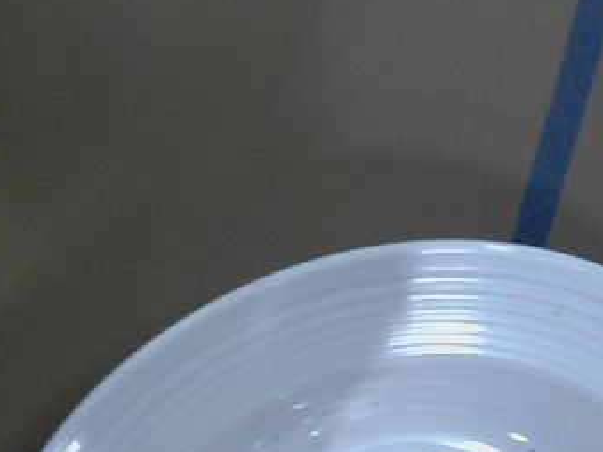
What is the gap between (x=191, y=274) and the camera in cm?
21.8

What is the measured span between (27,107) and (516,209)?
13.0 cm

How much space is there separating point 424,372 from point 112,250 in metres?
0.086

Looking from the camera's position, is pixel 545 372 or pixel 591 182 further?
pixel 591 182

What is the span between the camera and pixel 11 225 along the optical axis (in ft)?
0.692

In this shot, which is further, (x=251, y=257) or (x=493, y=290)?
(x=251, y=257)

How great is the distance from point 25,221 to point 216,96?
58 millimetres

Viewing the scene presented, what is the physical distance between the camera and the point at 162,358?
193mm

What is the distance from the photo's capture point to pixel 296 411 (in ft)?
0.677

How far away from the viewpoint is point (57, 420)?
21.6 centimetres

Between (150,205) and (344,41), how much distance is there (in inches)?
2.56

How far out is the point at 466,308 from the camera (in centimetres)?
20.0

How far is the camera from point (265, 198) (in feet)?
0.717

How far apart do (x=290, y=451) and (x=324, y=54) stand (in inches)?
4.03

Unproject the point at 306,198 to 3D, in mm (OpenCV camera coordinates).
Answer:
(1, -7, 220)

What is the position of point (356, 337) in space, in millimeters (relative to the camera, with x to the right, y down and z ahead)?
(13, 27, 200)

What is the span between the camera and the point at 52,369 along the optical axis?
21.6 centimetres

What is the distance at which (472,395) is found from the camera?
21.0 cm

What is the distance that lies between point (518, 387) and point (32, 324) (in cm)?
12.6

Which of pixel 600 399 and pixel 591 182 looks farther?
pixel 591 182

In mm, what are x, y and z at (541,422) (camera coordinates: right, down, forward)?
(63, 51, 212)
